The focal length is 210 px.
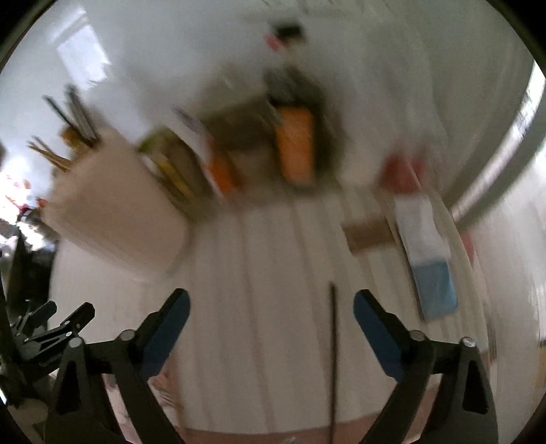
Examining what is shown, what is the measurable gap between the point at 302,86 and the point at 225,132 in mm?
118

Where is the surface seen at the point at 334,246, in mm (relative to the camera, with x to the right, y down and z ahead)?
(88, 21, 292)

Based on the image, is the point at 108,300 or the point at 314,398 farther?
the point at 108,300

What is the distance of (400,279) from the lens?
25.1 cm

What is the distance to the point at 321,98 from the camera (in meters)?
0.212

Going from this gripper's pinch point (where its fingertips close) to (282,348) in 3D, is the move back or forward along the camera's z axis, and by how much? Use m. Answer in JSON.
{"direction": "forward", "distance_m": 0.108}

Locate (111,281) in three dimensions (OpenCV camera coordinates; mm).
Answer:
(-321, 98, 316)

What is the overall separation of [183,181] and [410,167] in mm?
342

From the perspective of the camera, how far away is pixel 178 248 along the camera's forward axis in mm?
306

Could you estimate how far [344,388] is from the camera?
0.198 meters

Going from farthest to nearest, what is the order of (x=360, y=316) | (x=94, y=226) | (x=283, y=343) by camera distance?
(x=283, y=343), (x=94, y=226), (x=360, y=316)

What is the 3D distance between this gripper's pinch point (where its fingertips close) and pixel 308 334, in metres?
0.153

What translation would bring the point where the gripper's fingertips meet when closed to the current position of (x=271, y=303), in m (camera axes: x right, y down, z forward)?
(-0.004, 0.059, 0.139)

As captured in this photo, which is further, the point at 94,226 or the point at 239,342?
the point at 239,342

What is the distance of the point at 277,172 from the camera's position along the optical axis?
308 mm

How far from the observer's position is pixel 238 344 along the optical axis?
0.247 metres

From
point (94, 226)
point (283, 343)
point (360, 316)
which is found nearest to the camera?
point (360, 316)

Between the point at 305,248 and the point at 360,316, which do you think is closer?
the point at 360,316

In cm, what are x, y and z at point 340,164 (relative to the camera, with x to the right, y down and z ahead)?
(10.0, -10.0, 29.2)

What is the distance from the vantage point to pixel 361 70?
0.165m

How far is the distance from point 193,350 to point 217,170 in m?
0.257

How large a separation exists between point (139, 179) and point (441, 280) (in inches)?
17.14

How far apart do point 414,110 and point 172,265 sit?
42.0 centimetres

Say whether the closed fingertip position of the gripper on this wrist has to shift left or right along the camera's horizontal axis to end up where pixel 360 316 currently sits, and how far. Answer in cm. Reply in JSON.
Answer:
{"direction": "right", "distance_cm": 4.4}

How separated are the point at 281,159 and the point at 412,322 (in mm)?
296

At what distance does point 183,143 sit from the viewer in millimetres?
270

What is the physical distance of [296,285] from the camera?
0.275 meters
